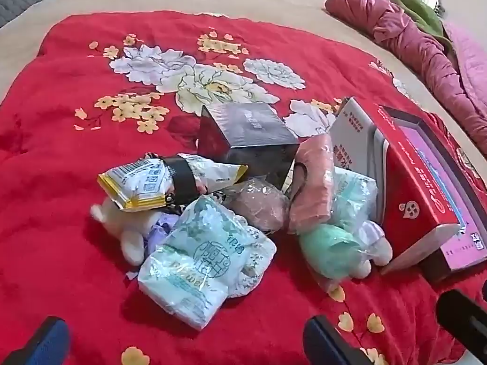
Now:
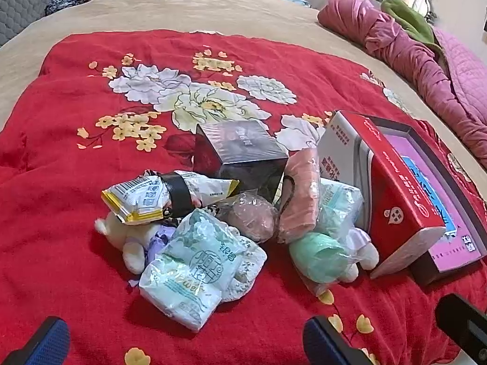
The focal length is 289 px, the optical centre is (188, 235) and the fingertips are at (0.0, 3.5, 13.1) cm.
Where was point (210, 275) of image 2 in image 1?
[216, 268]
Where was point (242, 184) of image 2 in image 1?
[250, 170]
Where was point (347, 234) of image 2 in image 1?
[360, 227]
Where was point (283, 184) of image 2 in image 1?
[294, 171]
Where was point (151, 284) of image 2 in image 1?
[151, 278]
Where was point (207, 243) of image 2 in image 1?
[213, 233]
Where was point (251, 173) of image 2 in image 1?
[260, 158]
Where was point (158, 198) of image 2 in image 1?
[160, 183]
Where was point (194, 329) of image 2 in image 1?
[197, 328]
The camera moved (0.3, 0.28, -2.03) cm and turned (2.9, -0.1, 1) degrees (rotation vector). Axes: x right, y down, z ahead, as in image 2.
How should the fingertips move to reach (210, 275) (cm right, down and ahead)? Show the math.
Match in image 1: (216, 268)
Lens distortion: small
With the camera's turn undone = (216, 268) rotated by (-2.9, 0.1, -1) degrees = (217, 282)
Disparity in x = 217 − 210 = 7 px, too small to triangulate
Estimated depth ≈ 20.6 cm
Right of the camera = (x − centre x) × depth ÷ focal length = (210 − 188) × 20.6 ÷ 289 = 1.6 cm
Down from the camera = (y − centre y) × depth ÷ focal length = (275 − 235) × 20.6 ÷ 289 = 2.9 cm
From the fingertips = (right, down, depth) − fingertips = (1.6, 2.9, 20.6) − (0.0, 3.5, 13.1) = (1.6, -0.6, 7.5) cm
Would the fingertips close on that exact spot? no
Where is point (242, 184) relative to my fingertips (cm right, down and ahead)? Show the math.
Match in image 1: (250, 170)
Lens distortion: small
With the camera's turn undone = (250, 170) rotated by (-2.9, 0.1, -1) degrees = (249, 184)
Disparity in x = 249 − 242 = 7 px, too small to triangulate
Estimated depth ≈ 27.7 cm
Right of the camera ≈ 5.3 cm
Down from the camera ≈ -5.0 cm
From the fingertips = (right, down, depth) − fingertips = (5.3, -5.0, 27.7) − (0.0, 3.5, 13.1) = (5.3, -8.5, 14.6) cm
Would the fingertips close on that exact spot? no
